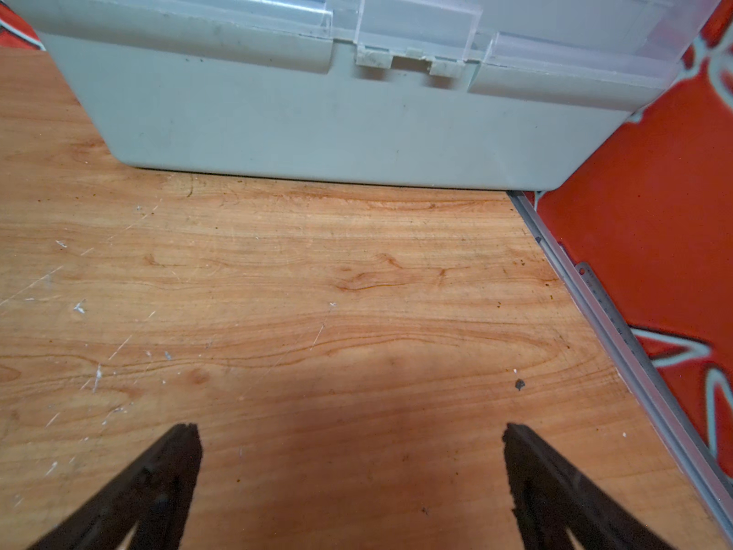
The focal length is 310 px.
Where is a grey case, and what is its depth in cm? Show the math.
Pixel: (331, 119)
Endpoints: (75, 95), (660, 95)
Size in the image = 660 - 75 = 585 px
Actual size ≈ 39.1 cm
Depth = focal length × actual size / size in the image = 310 × 39.1 / 585 = 20.7 cm
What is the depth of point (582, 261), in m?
0.29
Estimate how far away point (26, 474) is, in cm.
12.7
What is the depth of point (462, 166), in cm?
26.6
